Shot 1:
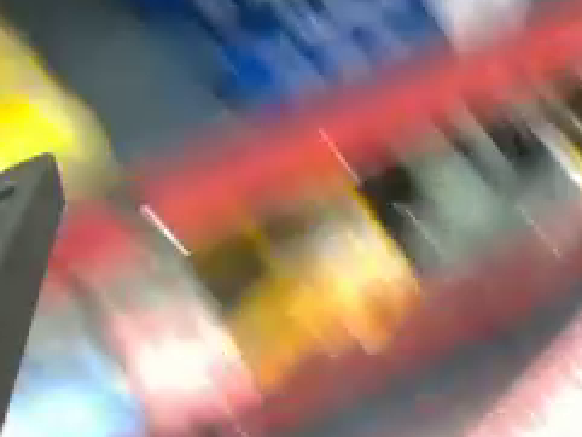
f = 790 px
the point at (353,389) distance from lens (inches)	49.3
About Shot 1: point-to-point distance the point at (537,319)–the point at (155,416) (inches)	29.0
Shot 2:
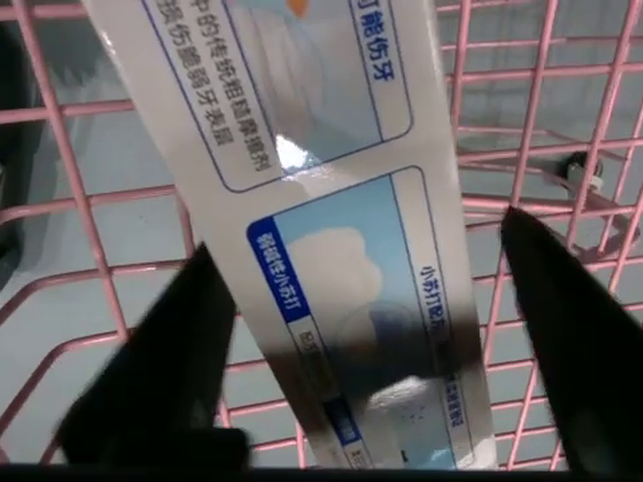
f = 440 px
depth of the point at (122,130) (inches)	29.7
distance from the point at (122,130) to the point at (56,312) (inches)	16.4
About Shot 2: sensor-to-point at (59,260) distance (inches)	34.1
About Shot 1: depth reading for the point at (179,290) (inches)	33.8
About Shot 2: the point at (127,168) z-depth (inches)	31.0
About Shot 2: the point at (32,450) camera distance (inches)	40.0
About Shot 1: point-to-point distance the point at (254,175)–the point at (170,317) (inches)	14.0
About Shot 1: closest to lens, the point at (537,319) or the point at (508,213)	point at (508,213)
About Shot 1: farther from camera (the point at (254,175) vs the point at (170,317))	point at (170,317)
